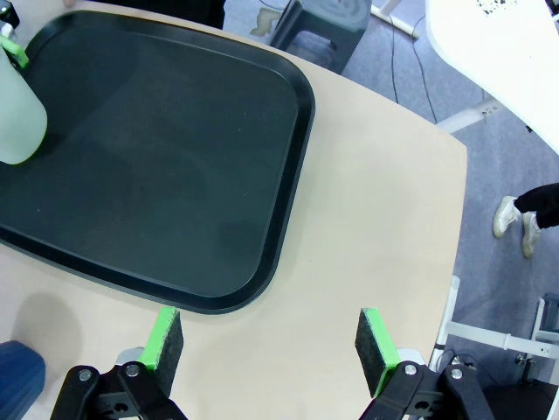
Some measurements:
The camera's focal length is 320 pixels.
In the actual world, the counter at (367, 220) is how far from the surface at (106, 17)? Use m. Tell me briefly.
About 0.371 metres apart.
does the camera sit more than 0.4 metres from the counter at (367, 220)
no
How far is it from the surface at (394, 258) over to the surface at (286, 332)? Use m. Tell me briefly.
They're about 0.143 metres apart.
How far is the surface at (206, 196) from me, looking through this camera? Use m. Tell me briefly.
That's 0.283 metres.
